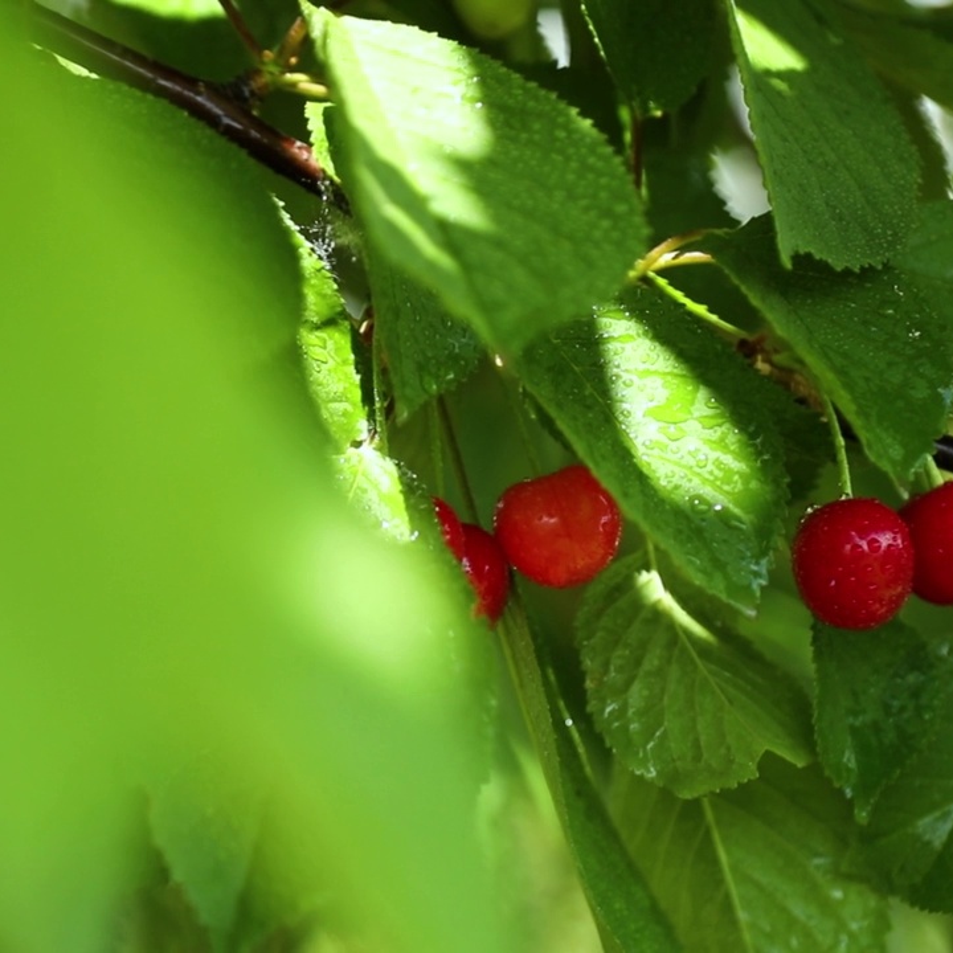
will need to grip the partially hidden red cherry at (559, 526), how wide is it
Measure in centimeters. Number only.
2.1

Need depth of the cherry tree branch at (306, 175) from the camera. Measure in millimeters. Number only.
357

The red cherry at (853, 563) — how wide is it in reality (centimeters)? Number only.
2.1

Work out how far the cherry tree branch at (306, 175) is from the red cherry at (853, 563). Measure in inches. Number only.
4.3

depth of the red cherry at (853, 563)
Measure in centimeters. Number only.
36.4

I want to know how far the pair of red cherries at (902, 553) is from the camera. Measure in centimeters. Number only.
36.9

